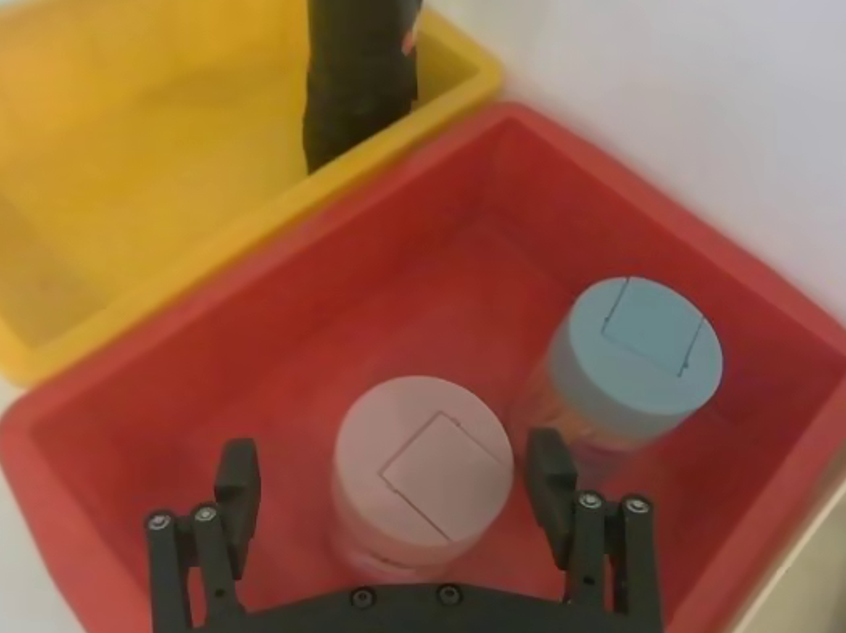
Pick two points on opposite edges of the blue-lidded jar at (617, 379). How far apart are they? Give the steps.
Real span ~ 4.6 cm
Endpoints: (552, 340), (684, 421)
Apparent span = sqrt((684 - 552)**2 + (421 - 340)**2) = 155 px
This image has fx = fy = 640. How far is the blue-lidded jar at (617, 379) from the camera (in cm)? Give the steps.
Distance from the camera = focal length * real span / apparent span = 640 * 4.6 / 155 = 19.0 cm
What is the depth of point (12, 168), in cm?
32.0
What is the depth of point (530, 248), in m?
0.30
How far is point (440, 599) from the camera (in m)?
0.11
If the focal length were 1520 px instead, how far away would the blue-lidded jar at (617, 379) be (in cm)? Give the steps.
Distance from the camera = focal length * real span / apparent span = 1520 * 4.6 / 155 = 45.1 cm
